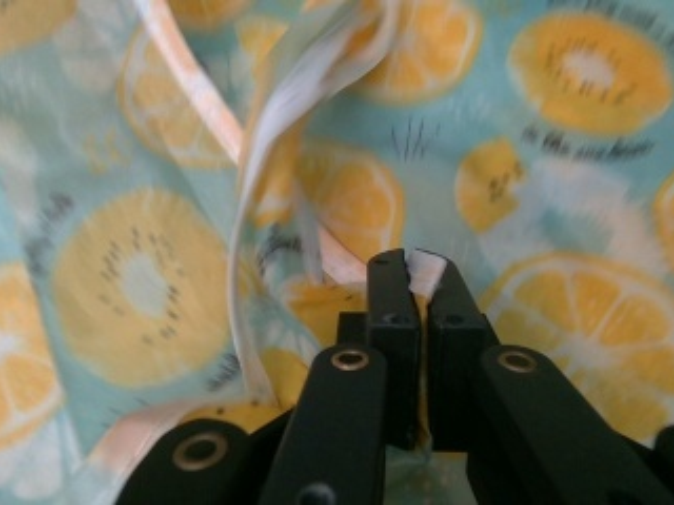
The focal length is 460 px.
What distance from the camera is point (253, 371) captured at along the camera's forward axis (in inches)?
4.11

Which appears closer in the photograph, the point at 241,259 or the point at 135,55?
the point at 241,259

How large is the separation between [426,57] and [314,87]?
41 mm

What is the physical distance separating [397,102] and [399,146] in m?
0.01

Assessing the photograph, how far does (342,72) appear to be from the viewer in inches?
4.90

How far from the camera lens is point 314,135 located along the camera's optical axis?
0.439 ft

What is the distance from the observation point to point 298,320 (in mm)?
111

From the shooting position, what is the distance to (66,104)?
14.8cm

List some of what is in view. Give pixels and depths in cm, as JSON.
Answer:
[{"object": "pale strap", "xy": [253, 163], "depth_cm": 11.1}]

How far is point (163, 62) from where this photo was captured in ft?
0.49

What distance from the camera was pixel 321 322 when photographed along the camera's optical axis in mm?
109

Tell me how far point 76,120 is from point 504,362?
144 mm

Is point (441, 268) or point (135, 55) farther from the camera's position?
point (135, 55)

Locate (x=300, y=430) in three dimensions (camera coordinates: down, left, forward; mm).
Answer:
(22, 4, 57)

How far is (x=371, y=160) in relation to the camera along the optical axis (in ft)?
0.43

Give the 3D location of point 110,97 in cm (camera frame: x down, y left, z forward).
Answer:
(-5.0, 7.2, 14.9)

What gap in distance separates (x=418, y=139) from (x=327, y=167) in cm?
2.7
